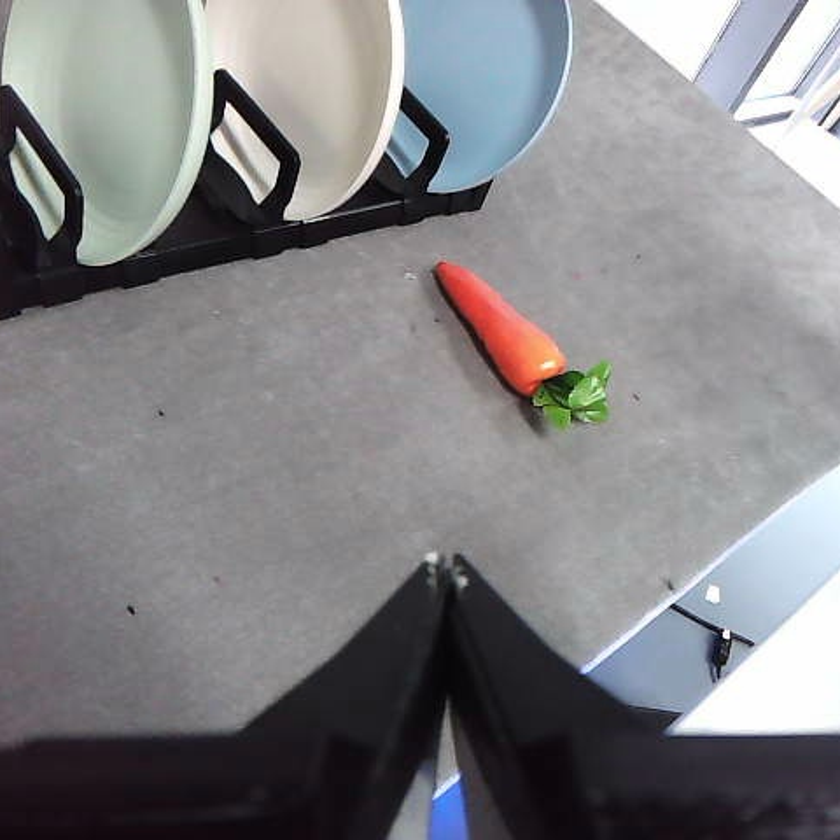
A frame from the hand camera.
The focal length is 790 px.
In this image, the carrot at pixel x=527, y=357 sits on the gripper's right.
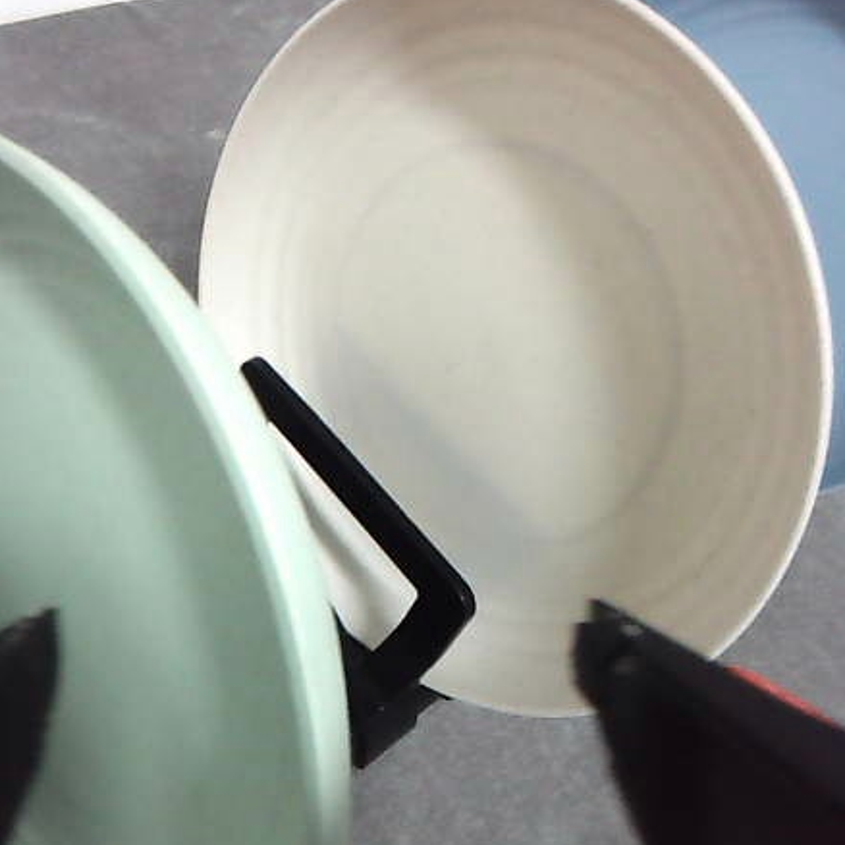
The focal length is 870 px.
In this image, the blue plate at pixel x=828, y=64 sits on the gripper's right.
